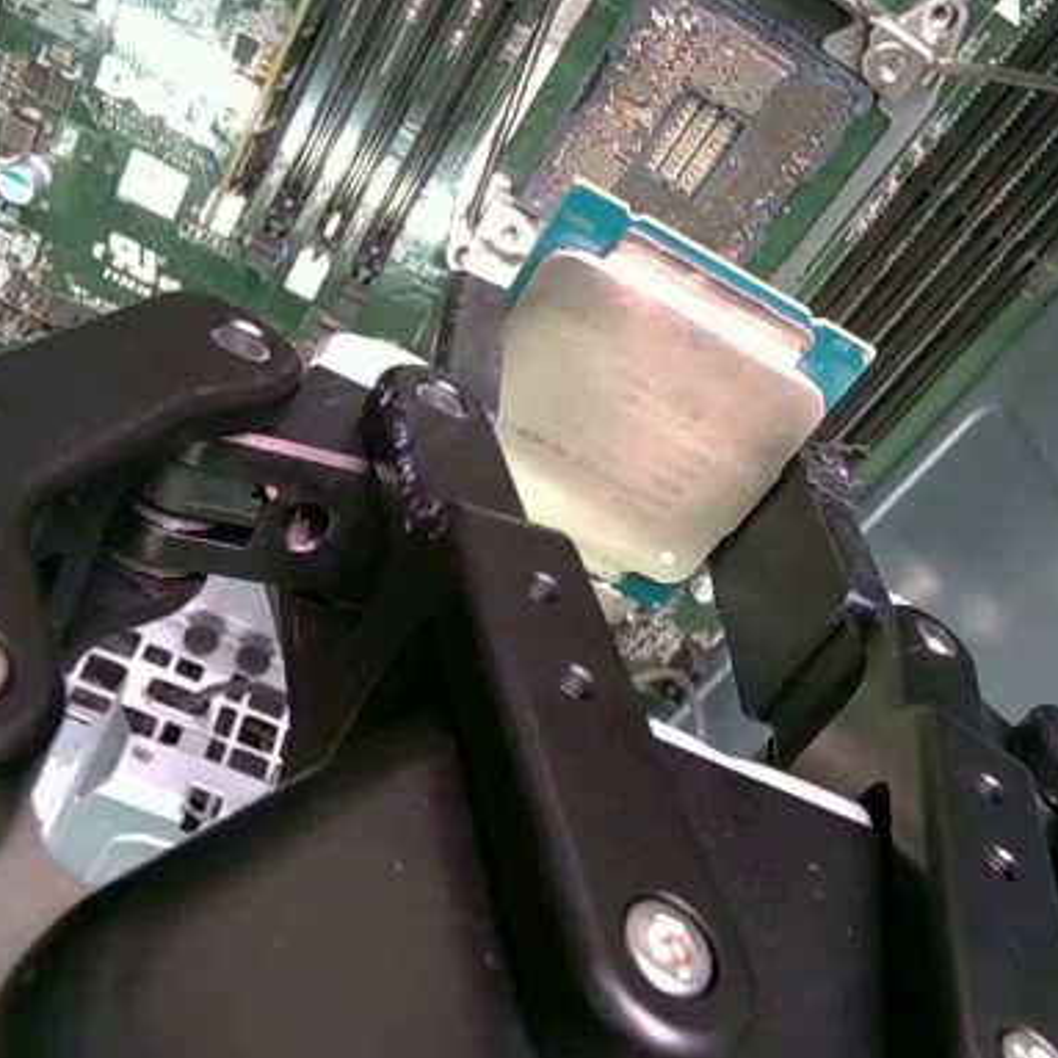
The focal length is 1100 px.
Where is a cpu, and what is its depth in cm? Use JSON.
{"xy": [658, 401], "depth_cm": 14.4}
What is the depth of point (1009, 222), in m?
0.235
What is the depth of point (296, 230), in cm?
23.8
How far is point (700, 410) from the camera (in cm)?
14.4
